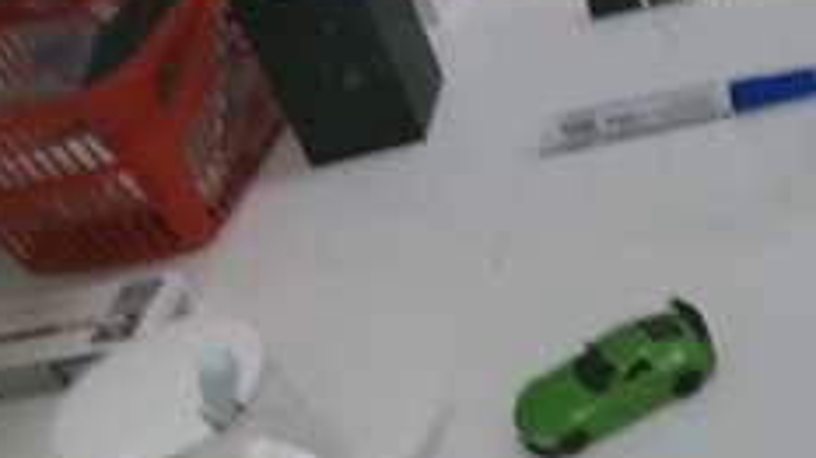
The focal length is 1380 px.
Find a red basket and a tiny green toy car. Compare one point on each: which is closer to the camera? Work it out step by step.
Red basket: pixel (120, 169), depth ~ 70.1 cm
Tiny green toy car: pixel (649, 361), depth ~ 52.6 cm
Comparison: 52.6 < 70.1
Closer: tiny green toy car
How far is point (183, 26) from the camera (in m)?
0.70
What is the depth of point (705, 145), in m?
0.67
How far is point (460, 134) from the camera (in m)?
0.76
